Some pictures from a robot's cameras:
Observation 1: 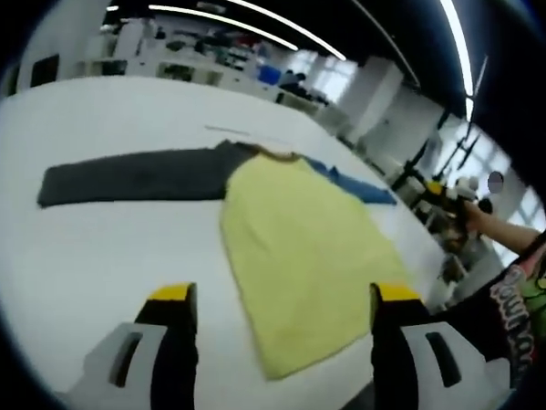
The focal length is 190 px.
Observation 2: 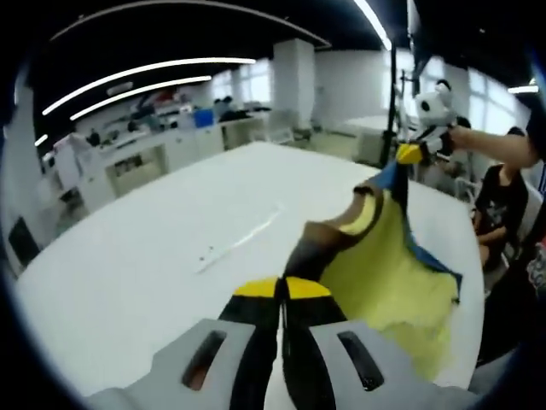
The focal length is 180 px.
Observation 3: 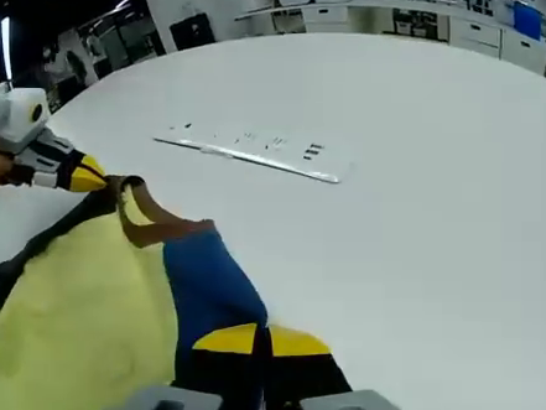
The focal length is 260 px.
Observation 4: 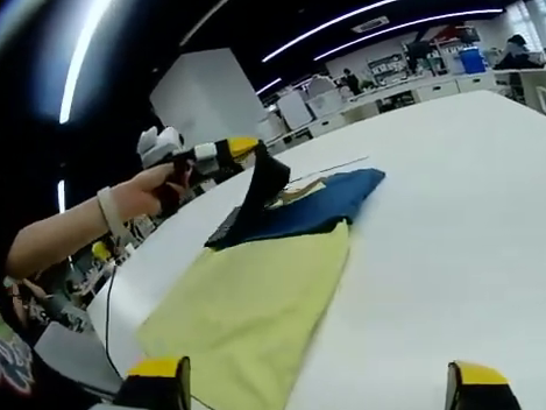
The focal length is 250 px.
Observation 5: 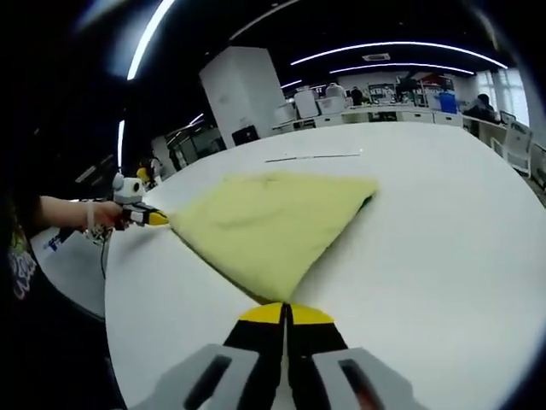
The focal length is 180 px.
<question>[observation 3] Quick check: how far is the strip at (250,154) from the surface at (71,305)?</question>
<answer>23.4 cm</answer>
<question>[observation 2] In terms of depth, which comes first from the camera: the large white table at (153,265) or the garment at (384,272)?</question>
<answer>the garment</answer>
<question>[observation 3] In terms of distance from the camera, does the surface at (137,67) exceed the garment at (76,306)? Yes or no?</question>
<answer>yes</answer>
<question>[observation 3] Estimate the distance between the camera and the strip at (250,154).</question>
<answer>26.9 cm</answer>
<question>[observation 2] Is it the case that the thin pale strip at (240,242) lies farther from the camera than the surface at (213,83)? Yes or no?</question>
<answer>no</answer>
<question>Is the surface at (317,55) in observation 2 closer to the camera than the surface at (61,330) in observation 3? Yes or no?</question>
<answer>no</answer>
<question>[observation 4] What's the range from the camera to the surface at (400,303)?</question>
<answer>14.8 cm</answer>
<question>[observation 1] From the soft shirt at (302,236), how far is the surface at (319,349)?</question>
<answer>16.4 cm</answer>
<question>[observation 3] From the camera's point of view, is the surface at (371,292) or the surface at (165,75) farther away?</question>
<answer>the surface at (165,75)</answer>
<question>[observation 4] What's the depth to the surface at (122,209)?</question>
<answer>29.4 cm</answer>
